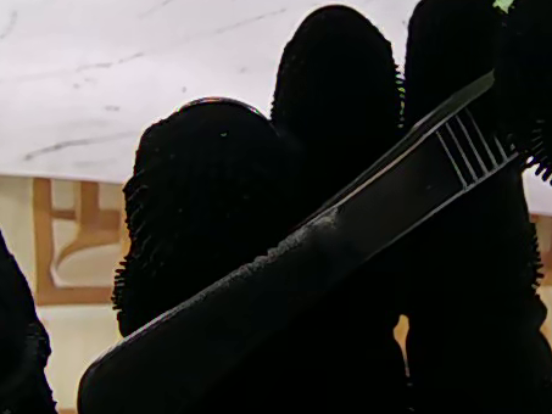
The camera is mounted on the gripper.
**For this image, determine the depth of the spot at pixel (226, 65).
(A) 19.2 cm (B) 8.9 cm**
(A)

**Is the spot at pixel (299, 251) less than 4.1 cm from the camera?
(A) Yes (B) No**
(B)

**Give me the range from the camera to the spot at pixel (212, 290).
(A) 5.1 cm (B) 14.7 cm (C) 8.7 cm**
(C)

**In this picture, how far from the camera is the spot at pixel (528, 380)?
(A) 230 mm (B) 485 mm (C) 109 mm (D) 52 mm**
(C)

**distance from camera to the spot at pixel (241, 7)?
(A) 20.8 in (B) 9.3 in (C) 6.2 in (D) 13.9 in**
(C)

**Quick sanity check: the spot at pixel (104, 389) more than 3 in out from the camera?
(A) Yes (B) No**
(A)

